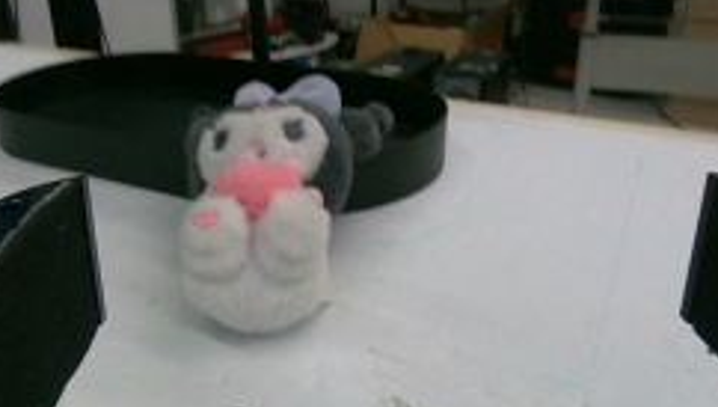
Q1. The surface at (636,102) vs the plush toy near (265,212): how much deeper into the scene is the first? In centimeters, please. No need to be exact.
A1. 254 centimeters

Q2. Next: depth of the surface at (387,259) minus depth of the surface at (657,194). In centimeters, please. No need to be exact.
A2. -6 centimeters

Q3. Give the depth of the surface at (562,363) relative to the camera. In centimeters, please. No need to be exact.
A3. 21 centimeters

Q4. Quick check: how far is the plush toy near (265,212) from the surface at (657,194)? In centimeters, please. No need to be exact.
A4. 21 centimeters

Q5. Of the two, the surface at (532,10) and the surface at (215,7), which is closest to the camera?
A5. the surface at (532,10)

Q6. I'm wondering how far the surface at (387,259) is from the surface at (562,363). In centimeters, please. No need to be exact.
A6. 8 centimeters

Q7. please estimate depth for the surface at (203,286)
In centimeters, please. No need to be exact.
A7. 20 centimeters

